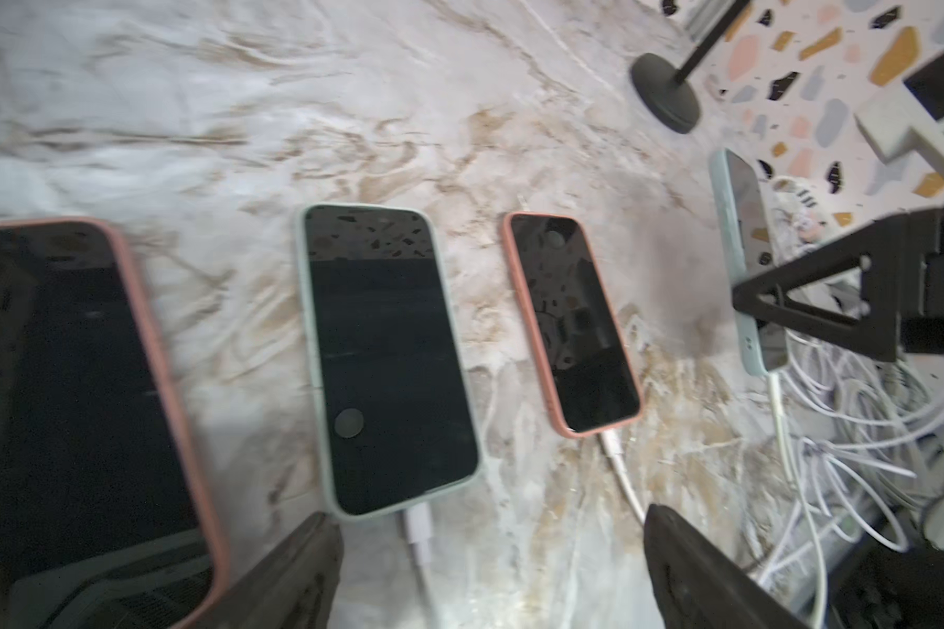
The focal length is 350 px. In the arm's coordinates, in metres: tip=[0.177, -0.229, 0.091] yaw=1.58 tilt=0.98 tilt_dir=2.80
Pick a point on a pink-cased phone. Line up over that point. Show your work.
Pink-cased phone: at (517, 273)
Where the gripper would land: (415, 512)
Offset right in the image: about 0.056 m
Offset up in the image: about 0.131 m
Image right, in the arm's axes = (cos(yaw), sin(yaw)) = (cos(1.58), sin(1.58)) = (-0.009, 1.000)
Image up, in the arm's axes = (-sin(yaw), cos(yaw)) = (-1.000, -0.009)
Move = offset right * image right + offset up * image up = 0.056 * (-0.009, 1.000) + 0.131 * (-1.000, -0.009) = (-0.132, 0.055) m
Target = tip + move = (0.177, -0.229) + (-0.132, 0.055) = (0.045, -0.174) m
Length of the move = sqrt((-0.132)^2 + 0.055^2) = 0.143 m
Lined up before moving (within 0.02 m)? 0.143 >= 0.02, so no
